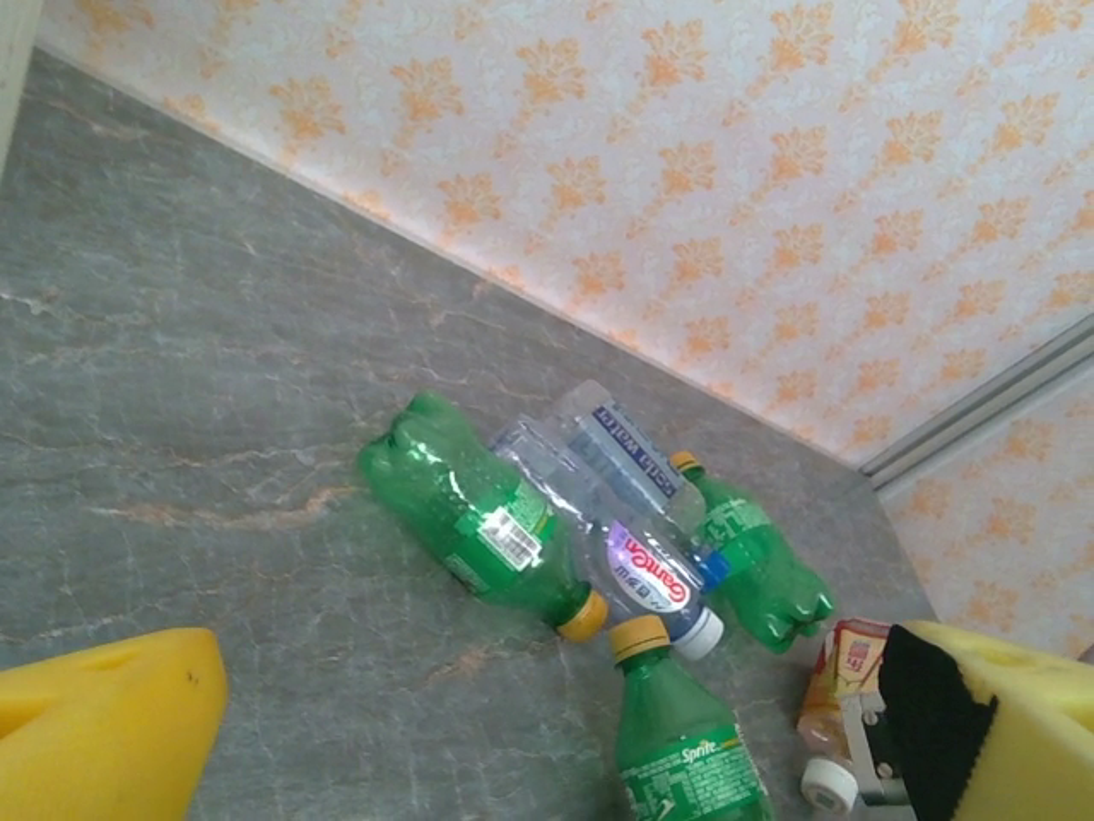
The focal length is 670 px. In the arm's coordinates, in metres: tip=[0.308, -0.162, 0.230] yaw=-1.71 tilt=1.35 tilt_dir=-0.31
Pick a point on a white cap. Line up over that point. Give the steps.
White cap: at (829, 787)
Where the gripper would land: below the image
Error right in the image ≈ 0.347 m
Error up in the image ≈ 0.106 m
Image right, in the arm's axes = (cos(yaw), sin(yaw)) = (cos(-1.71), sin(-1.71)) = (-0.139, -0.990)
Image up, in the arm's axes = (-sin(yaw), cos(yaw)) = (0.990, -0.139)
Move = error right × image right + error up × image up = 0.347 × (-0.139, -0.990) + 0.106 × (0.990, -0.139) = (0.057, -0.358) m
New position = tip + move = (0.308, -0.162) + (0.057, -0.358) = (0.365, -0.520) m
Distance to move = √(0.057² + (-0.358)²) = 0.363 m
Lined up already (within 0.02 m)? 0.363 ≥ 0.02, so no
